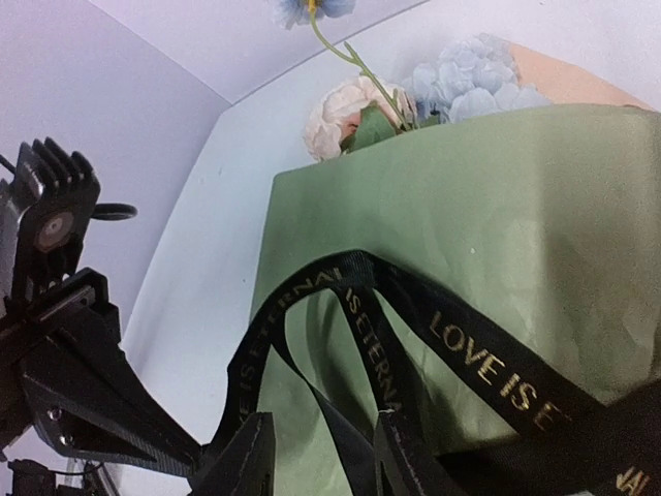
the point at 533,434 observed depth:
9.2 cm
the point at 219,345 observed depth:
33.4 cm
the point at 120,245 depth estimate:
58.0 cm
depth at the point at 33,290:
10.7 cm
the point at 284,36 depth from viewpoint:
54.0 cm
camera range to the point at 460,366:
11.8 cm
